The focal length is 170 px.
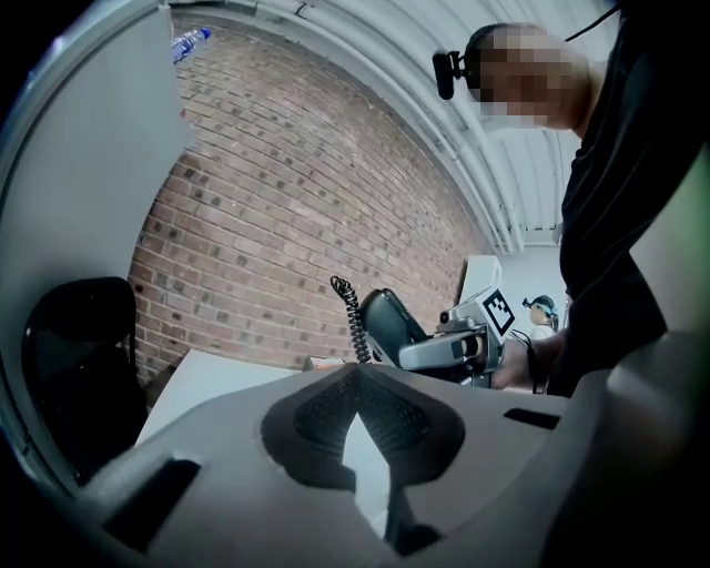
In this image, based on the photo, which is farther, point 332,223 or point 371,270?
point 371,270

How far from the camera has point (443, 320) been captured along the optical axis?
243 mm

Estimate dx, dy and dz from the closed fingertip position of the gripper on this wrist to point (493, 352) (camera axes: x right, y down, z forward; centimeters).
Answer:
(16.2, 3.3, 5.4)

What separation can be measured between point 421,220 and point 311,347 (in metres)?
1.080

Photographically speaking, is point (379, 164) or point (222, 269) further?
point (379, 164)

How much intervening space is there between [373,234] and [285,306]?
1.915 feet

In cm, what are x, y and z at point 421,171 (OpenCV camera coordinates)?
(49.4, -84.3, 108.2)

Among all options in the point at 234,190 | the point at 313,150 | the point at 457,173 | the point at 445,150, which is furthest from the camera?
the point at 457,173

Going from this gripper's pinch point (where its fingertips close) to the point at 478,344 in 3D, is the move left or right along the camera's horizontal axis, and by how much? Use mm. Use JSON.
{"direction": "right", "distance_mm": 144}

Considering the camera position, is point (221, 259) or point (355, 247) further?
point (355, 247)

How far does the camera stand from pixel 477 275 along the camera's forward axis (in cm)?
136.3

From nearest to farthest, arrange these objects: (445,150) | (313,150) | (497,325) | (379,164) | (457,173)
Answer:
(497,325), (313,150), (379,164), (445,150), (457,173)

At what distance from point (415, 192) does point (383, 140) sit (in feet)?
1.352

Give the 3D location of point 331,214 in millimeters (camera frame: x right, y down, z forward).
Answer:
(-116, -324, 758)

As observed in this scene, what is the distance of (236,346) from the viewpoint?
0.587m

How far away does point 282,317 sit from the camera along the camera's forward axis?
68.7 cm

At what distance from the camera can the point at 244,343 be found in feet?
1.983

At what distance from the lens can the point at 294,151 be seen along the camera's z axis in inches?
24.46

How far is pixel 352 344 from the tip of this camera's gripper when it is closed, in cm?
84.2

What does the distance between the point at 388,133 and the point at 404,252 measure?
82.3 cm

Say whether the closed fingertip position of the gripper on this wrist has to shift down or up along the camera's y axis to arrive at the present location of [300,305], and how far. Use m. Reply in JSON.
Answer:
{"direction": "down", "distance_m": 0.049}

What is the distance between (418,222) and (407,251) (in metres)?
0.243

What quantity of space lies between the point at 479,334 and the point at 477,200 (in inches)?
75.91

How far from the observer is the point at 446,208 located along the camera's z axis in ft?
4.249

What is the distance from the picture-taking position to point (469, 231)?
160.0 centimetres

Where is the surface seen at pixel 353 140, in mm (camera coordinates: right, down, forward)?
(-12, -793, 766)

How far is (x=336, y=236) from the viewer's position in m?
0.784
